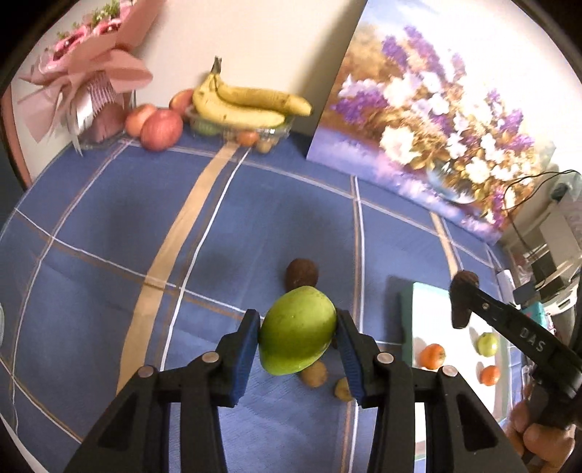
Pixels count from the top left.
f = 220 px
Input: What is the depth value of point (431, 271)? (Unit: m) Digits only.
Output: 0.32
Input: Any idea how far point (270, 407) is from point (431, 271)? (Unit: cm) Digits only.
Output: 31
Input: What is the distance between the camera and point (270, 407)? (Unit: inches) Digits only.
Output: 7
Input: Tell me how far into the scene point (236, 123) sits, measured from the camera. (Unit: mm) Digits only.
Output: 302
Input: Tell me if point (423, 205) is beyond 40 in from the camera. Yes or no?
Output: no
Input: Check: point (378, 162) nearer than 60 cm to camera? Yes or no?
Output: yes
